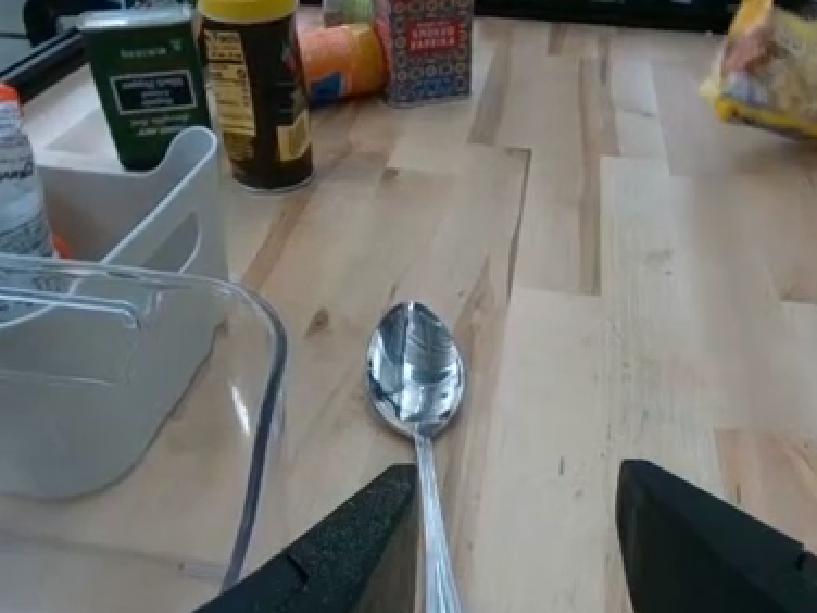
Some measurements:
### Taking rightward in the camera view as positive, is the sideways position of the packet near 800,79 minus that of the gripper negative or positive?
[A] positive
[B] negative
[A] positive

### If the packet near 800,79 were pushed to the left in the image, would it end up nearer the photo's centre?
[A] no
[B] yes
[B] yes

